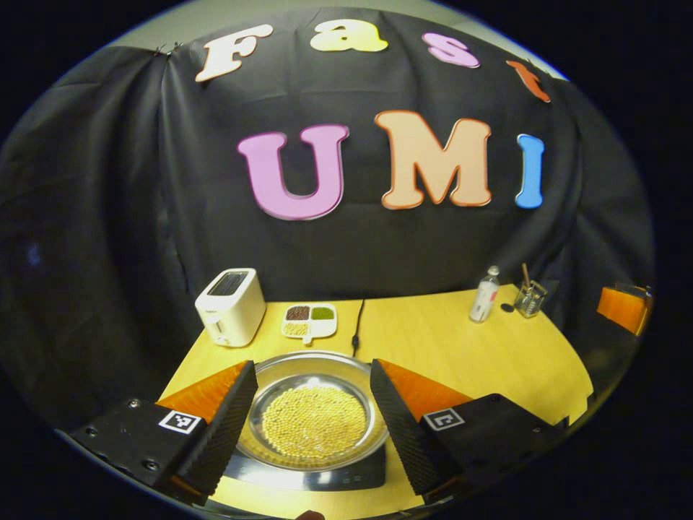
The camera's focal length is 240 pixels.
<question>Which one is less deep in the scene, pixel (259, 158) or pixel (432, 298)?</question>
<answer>pixel (259, 158)</answer>
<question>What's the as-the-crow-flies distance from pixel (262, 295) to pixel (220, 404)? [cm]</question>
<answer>60.8 cm</answer>
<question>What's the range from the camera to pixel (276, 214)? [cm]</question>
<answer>58.9 cm</answer>
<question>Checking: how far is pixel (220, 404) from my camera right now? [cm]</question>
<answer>7.5 cm</answer>
